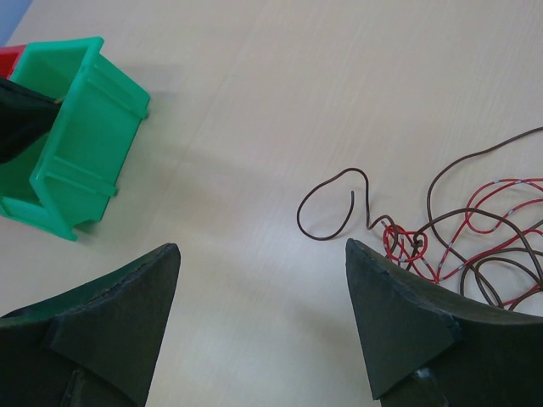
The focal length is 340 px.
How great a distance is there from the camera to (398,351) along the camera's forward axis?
88 mm

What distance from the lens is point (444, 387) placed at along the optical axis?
0.07 m

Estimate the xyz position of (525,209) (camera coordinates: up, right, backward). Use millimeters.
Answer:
(-2, 146, -192)

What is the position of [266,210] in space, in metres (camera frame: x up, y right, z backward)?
(-0.004, -0.005, -0.262)

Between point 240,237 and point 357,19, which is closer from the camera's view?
point 240,237

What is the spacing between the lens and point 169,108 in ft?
1.14

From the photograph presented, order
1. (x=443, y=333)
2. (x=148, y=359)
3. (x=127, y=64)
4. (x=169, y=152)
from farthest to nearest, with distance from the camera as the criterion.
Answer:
(x=127, y=64) → (x=169, y=152) → (x=148, y=359) → (x=443, y=333)

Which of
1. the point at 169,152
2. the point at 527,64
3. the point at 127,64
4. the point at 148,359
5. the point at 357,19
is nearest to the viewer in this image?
the point at 148,359

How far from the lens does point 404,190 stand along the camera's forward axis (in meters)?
0.22

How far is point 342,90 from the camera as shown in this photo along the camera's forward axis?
0.27 meters

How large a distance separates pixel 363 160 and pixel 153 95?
0.25 m

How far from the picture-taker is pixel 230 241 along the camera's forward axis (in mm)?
266

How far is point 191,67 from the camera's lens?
0.35m

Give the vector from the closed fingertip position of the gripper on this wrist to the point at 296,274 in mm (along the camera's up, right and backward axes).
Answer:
(-29, 22, -87)

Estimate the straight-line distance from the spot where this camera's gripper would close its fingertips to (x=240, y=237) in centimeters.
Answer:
11.6

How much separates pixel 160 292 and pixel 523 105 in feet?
0.78

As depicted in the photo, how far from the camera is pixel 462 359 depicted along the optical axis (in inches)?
2.27

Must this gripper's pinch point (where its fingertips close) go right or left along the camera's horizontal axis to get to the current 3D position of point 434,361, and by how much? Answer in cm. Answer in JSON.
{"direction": "right", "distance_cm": 3.8}

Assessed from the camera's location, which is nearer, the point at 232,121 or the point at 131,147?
the point at 232,121

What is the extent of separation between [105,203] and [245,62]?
7.75 inches

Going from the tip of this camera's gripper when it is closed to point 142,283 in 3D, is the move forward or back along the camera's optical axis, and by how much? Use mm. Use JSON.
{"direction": "back", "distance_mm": 41}

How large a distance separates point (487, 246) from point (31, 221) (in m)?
0.37

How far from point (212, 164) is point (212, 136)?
3.0cm

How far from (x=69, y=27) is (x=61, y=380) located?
0.59 m

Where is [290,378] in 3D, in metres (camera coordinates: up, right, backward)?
(-0.112, 0.011, -0.215)

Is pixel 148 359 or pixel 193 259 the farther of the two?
pixel 193 259

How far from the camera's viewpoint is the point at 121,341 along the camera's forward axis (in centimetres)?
9.3
